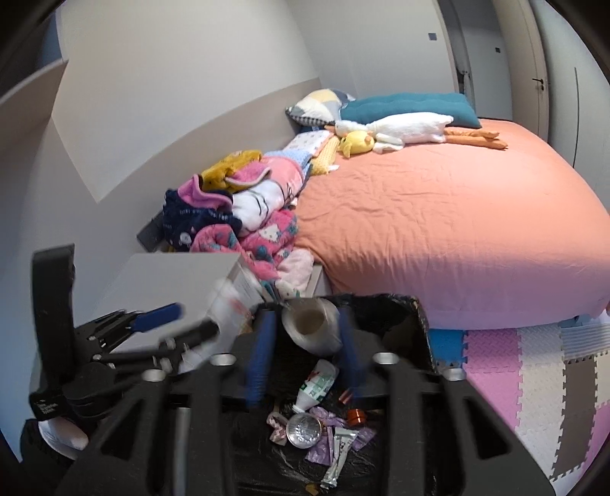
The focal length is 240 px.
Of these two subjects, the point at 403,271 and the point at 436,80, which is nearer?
the point at 403,271

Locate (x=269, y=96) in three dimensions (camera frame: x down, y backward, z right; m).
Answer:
(-1.091, -1.309, -0.243)

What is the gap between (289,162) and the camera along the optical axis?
99.0 cm

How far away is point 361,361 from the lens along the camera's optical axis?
0.08 meters

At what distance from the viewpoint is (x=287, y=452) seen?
375 millimetres

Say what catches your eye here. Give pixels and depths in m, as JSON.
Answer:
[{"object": "orange-sheeted bed", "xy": [458, 229], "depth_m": 0.658}, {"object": "teal pillow", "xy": [412, 105], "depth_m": 1.265}]

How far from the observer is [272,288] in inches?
22.57

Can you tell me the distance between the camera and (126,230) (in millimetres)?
597

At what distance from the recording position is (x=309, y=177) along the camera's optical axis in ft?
3.93

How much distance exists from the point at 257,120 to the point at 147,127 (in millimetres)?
741

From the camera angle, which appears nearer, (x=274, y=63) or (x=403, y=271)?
(x=403, y=271)

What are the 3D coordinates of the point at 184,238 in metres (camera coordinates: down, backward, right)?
(-0.056, -0.640, -0.366)

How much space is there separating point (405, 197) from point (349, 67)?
6.931 feet

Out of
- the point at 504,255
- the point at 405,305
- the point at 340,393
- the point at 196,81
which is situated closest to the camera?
the point at 405,305

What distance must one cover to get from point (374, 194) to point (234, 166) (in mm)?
572

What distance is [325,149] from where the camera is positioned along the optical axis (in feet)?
4.28

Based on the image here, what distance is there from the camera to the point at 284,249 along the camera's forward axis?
0.78 m

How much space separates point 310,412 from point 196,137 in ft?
3.47
